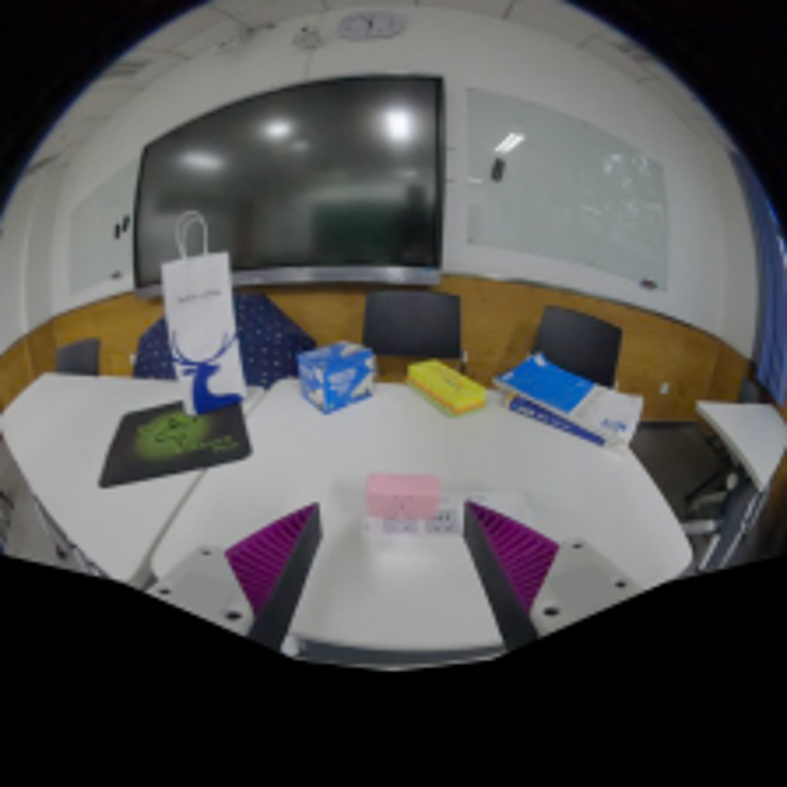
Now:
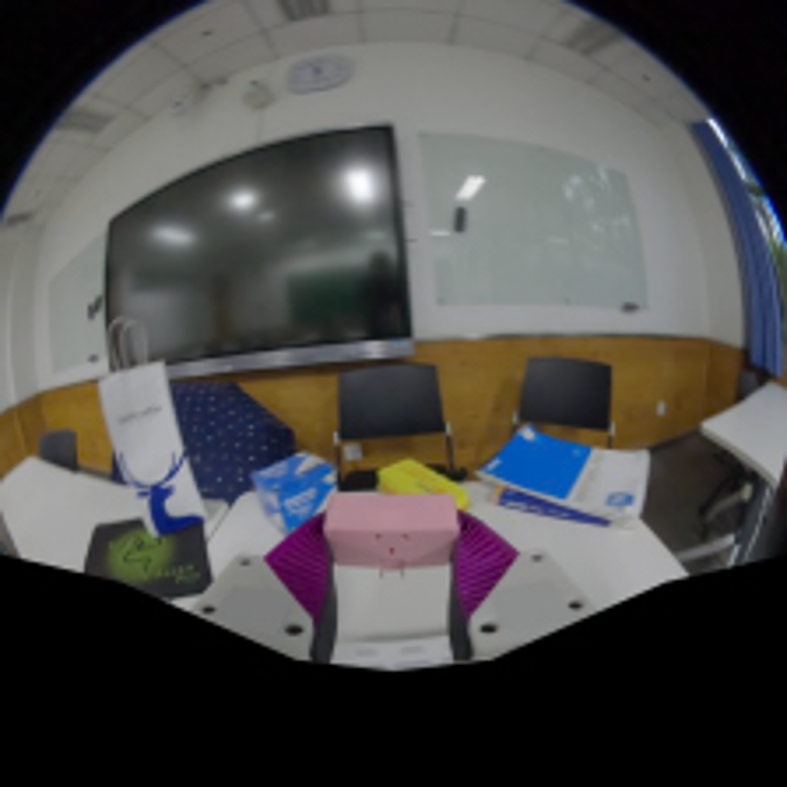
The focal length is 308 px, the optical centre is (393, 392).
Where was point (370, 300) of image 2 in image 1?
[404, 229]
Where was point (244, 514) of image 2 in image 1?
[280, 397]
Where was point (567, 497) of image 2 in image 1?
[569, 412]
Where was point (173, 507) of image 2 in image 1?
[216, 386]
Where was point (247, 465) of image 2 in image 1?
[271, 369]
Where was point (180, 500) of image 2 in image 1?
[224, 379]
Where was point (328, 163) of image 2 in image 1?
[373, 104]
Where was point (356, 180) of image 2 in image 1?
[400, 122]
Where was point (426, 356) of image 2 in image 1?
[451, 288]
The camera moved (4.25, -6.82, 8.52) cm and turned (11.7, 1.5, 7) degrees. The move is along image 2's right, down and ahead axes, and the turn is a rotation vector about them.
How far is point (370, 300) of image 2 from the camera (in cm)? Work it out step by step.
In image 1: (404, 229)
Lens distortion: too large to triangulate
Depth by eye ≈ 131.5 cm
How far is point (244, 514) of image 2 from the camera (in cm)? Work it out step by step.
In image 1: (280, 397)
Lens distortion: too large to triangulate
Depth by eye ≈ 48.1 cm
